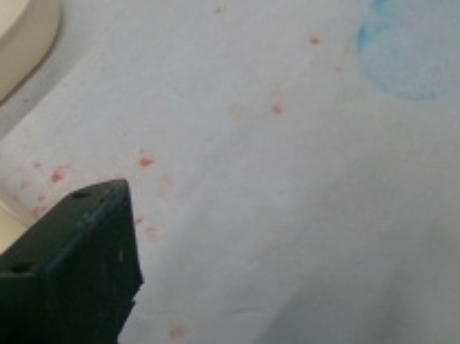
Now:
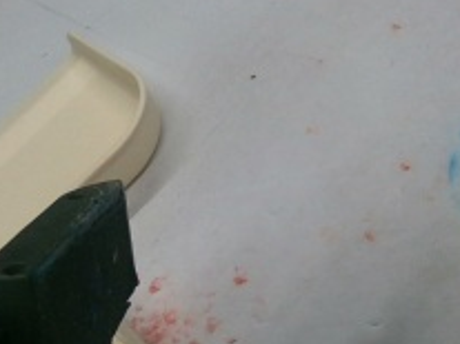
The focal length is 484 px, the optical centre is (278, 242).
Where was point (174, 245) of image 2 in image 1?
[77, 132]
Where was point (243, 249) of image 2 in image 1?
[149, 131]
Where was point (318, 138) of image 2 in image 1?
[227, 17]
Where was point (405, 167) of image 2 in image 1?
[314, 41]
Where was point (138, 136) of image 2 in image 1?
[32, 18]
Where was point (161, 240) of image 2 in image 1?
[63, 129]
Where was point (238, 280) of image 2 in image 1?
[144, 162]
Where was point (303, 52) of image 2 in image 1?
out of view
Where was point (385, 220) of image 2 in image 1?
[293, 93]
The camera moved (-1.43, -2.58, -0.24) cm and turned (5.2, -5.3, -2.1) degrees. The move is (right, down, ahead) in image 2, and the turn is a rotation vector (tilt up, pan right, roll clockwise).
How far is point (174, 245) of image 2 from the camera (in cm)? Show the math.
Same point in image 1: (77, 132)
Lens distortion: small
Corrected for the turn = (77, 132) rotated by (-5.2, 5.3, 2.1) degrees = (134, 174)
Shift in y = 174 - 245 = -71 px
Pixels from centre = 174 - 242 = -68 px
Depth = (focal length * move down - pixels from centre * move ahead) / shift = (484 * (-2.58) - (-68) * (-0.24)) / (-71) = (-1248.72 - 16.32) / (-71) = -1265.04 / (-71) = 17.8 cm
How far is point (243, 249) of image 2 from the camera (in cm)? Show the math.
Same point in image 1: (149, 131)
Lens distortion: small
Corrected for the turn = (149, 131) rotated by (-5.2, 5.3, 2.1) degrees = (201, 174)
Shift in y = 174 - 249 = -75 px
Pixels from centre = 174 - 242 = -68 px
Depth = (focal length * move down - pixels from centre * move ahead) / shift = (484 * (-2.58) - (-68) * (-0.24)) / (-75) = (-1248.72 - 16.32) / (-75) = -1265.04 / (-75) = 16.9 cm
